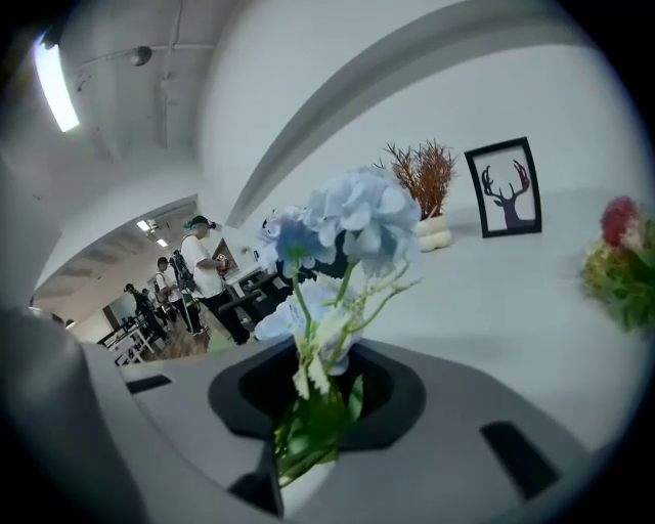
From the camera's point of view, is the point at (406,296) or the point at (288,127) farther away?
[A] the point at (288,127)
[B] the point at (406,296)
Answer: A
From the camera's point of view, is the point at (325,150) or the point at (446,303) farther away?
[A] the point at (446,303)
[B] the point at (325,150)
Answer: B
From the camera's point of view, is the point at (325,163) or the point at (249,284) farther away?
[A] the point at (249,284)
[B] the point at (325,163)
Answer: A
Determine the distance from the point at (325,163) to the point at (446,303).
[A] 0.882 m
[B] 1.612 m
[C] 0.482 m
[D] 2.947 m
Answer: A
Tell me the distance from the viewpoint to the point at (426,345).
[A] 0.263 m
[B] 0.082 m
[C] 0.147 m
[D] 0.471 m
Answer: C
